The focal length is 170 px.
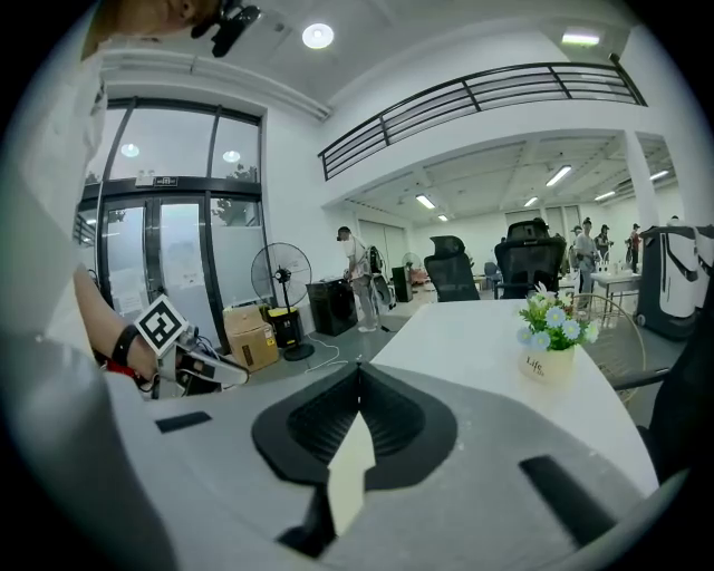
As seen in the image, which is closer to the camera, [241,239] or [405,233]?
[241,239]

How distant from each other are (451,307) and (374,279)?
1502 millimetres

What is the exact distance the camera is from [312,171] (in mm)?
3120

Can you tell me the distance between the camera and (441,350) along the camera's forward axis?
44.9cm

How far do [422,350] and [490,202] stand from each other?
5698mm

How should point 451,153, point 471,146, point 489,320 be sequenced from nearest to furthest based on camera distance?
point 489,320 < point 471,146 < point 451,153

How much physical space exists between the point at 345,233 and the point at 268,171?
6.060 ft

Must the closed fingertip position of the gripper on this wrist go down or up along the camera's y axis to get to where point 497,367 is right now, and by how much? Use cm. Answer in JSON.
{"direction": "down", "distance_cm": 15.8}

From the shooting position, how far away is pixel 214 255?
6.757 ft

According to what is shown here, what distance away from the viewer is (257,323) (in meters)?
1.932

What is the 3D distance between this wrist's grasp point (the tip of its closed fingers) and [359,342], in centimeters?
218.8

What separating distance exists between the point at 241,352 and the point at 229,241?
69.23 inches

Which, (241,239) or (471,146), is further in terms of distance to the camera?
(241,239)

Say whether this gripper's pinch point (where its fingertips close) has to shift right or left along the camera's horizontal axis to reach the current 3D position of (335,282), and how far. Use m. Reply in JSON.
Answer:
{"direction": "left", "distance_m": 0.367}

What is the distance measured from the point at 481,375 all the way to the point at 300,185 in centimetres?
359.2

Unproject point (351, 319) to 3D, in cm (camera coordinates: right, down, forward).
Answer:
(-12.5, 67.3, 277.2)

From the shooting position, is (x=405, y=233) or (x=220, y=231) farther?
(x=405, y=233)

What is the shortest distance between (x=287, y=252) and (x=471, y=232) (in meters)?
5.771

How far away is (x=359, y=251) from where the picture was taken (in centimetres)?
221.1

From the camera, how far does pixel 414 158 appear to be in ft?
6.634

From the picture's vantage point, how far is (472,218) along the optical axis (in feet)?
16.048

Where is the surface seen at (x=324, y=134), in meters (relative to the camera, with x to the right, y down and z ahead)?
(-0.846, -3.490, 3.220)

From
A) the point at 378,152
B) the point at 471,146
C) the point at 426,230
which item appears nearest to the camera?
the point at 471,146

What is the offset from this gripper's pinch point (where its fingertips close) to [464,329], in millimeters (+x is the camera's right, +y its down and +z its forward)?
(390, 129, 430)

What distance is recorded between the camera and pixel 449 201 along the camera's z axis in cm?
413.1

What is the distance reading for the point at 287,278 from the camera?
1.921 m

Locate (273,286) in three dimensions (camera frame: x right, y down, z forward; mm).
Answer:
(-1511, 112, 2764)
